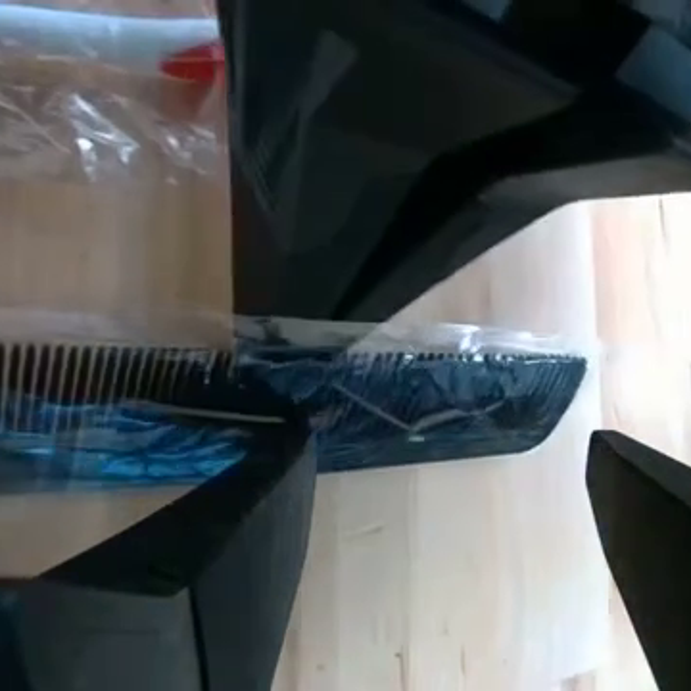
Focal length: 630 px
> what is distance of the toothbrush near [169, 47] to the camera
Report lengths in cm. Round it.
11 centimeters.
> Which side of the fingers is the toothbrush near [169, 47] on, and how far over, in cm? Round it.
5 centimeters left.
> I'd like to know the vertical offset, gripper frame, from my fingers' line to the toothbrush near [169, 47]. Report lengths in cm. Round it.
7 centimeters up.
